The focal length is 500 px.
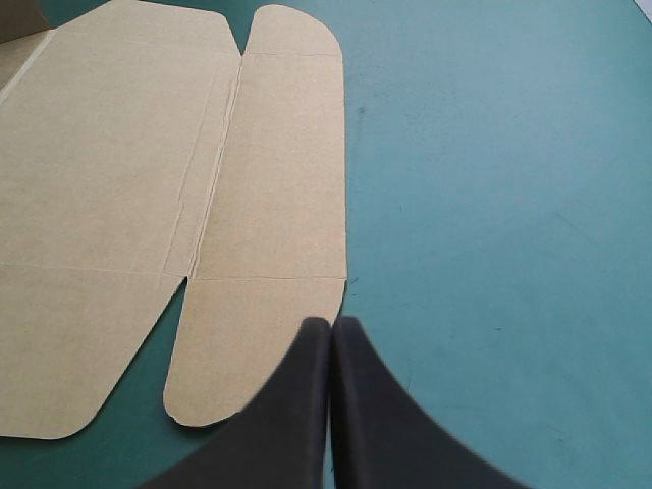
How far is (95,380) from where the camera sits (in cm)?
27.1

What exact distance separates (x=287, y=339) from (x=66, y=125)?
270 millimetres

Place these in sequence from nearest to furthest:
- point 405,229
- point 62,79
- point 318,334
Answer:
point 318,334 < point 405,229 < point 62,79

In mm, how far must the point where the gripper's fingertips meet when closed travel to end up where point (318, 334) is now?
18

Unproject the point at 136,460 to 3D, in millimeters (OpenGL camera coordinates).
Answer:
(-91, -116, -245)

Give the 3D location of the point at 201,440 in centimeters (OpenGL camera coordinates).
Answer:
(-6.2, -10.9, -25.2)

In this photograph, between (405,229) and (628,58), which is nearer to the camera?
(405,229)

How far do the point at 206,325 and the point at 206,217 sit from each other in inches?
3.42

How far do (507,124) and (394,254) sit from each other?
0.179 m

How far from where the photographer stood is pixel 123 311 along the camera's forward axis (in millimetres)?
300

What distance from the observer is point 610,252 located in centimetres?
33.7

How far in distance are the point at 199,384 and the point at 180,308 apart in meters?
0.051

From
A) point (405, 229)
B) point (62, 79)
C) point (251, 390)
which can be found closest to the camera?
point (251, 390)

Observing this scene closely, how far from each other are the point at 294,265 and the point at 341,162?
0.107 m

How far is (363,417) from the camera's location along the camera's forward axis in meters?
0.077

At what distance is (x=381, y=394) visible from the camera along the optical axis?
0.277 feet

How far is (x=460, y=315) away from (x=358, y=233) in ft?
0.286

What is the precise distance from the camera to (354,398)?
0.083 meters

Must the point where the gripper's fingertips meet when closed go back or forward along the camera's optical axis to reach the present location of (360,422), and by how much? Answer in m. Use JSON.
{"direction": "back", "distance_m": 0.046}

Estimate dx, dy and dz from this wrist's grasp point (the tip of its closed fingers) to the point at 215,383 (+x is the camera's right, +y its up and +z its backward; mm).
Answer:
(-60, -55, -149)

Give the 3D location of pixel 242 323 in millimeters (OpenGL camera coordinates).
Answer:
(-48, -60, -296)

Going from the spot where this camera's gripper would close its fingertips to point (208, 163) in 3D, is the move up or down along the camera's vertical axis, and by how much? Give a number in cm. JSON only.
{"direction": "up", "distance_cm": 7.7}

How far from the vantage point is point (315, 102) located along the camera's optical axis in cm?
45.1

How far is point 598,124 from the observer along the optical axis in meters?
0.431

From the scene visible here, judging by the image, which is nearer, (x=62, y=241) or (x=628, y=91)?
(x=62, y=241)

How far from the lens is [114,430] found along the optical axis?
0.255 m

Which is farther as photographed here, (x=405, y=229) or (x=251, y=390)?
(x=405, y=229)
